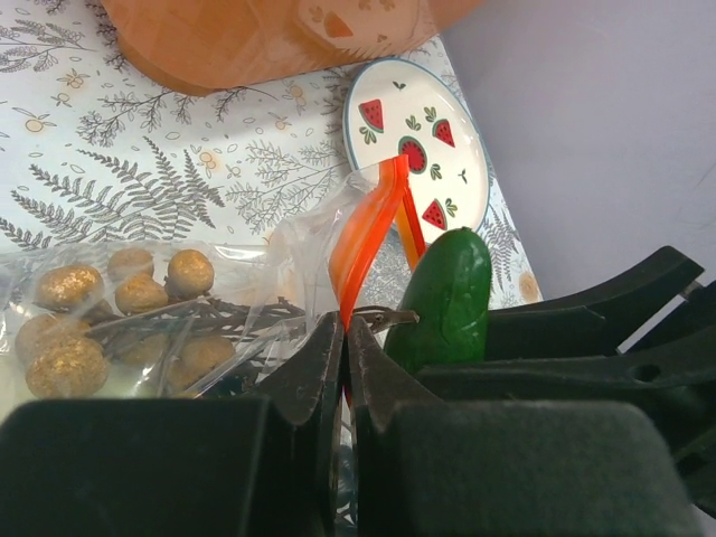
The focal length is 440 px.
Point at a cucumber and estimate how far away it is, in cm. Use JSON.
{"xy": [449, 288], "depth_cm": 16.6}
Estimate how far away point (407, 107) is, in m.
0.47
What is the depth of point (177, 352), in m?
0.24
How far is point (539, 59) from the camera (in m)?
0.52
